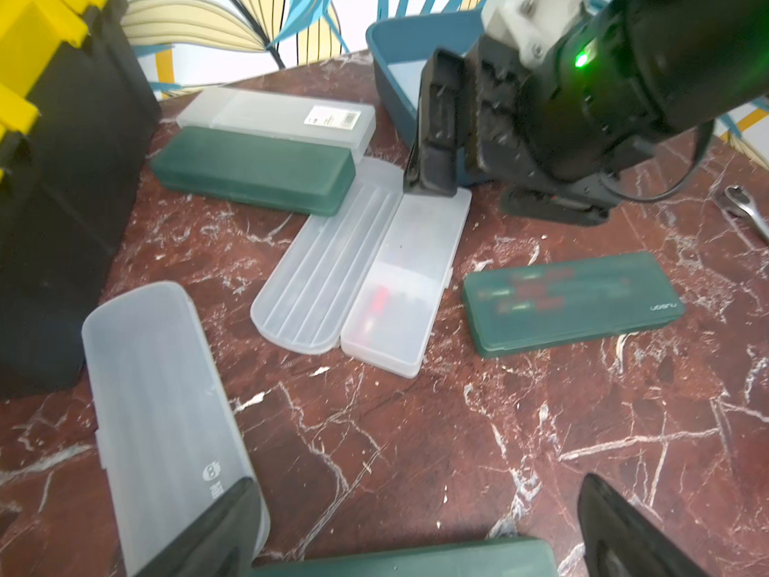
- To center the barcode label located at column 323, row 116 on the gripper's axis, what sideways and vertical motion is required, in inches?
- 4.1 inches left / 3.0 inches up
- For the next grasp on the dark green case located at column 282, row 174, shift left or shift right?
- Left
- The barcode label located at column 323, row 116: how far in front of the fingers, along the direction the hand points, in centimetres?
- Around 36.4 centimetres
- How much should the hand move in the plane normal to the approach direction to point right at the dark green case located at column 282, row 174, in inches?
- 5.2 inches left / 1.2 inches up
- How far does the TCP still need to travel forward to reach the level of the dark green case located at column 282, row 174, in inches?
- Around 11.3 inches
